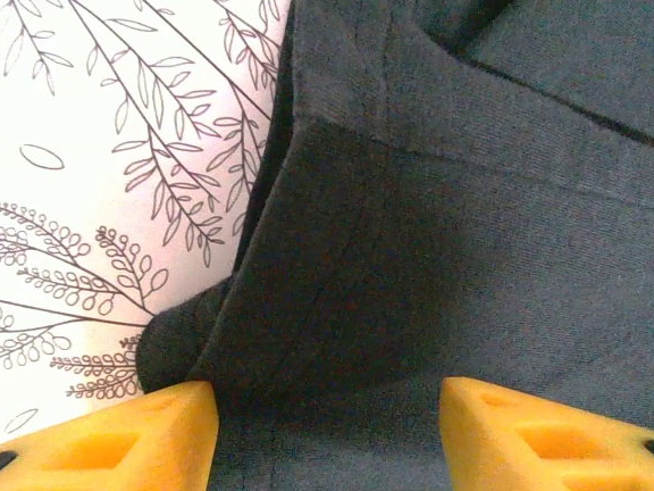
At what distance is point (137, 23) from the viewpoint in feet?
0.283

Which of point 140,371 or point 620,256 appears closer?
point 140,371

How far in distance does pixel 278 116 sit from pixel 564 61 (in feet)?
0.259

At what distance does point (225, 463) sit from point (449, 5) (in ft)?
0.394

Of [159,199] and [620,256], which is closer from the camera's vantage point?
[159,199]

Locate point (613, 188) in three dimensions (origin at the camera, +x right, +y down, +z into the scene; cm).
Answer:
(7.8, -1.6, 12.0)

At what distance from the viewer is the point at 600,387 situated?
13.6 cm

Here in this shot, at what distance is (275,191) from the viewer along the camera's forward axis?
0.088 metres

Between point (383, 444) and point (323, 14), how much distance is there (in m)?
0.104

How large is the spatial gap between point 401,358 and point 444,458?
34mm

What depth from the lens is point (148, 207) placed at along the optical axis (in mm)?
90

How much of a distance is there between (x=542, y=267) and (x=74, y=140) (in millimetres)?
113

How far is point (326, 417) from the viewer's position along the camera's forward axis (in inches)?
4.33

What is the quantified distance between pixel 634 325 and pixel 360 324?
0.295ft

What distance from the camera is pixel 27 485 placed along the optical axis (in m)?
0.058

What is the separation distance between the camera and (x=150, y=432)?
0.069m

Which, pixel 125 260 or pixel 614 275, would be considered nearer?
pixel 125 260

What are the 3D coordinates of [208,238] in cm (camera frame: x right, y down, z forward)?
(-2.6, -0.2, 9.5)

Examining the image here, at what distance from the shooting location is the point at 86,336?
8.9cm

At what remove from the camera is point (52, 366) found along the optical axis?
0.287ft

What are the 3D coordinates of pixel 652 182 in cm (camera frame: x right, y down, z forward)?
(9.2, -1.8, 12.6)
